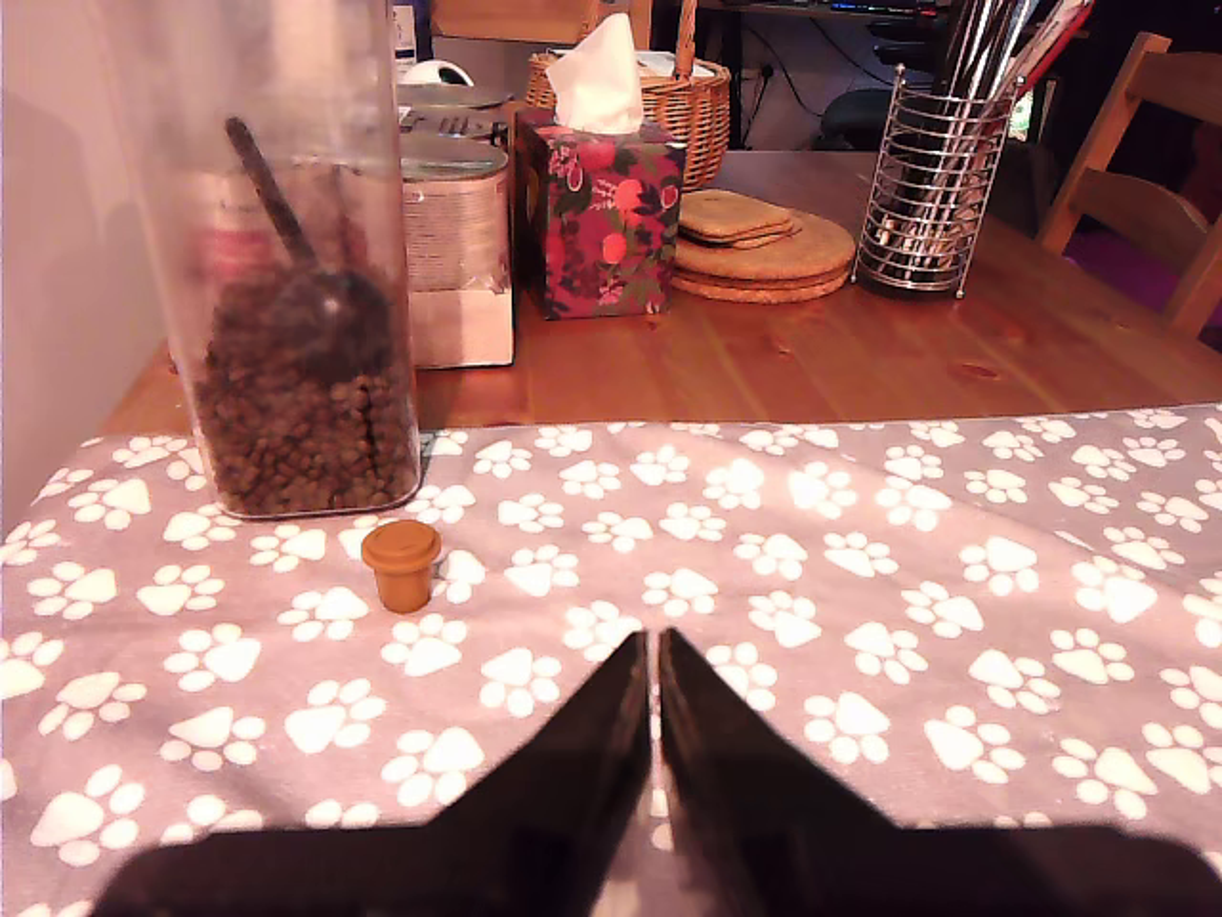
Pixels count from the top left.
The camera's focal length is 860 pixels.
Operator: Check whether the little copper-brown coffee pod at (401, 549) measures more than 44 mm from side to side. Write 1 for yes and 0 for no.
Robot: 0
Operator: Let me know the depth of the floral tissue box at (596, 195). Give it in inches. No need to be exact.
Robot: 23
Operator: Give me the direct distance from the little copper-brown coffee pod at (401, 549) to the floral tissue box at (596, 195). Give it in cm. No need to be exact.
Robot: 33
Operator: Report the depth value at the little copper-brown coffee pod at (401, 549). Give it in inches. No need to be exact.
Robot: 13
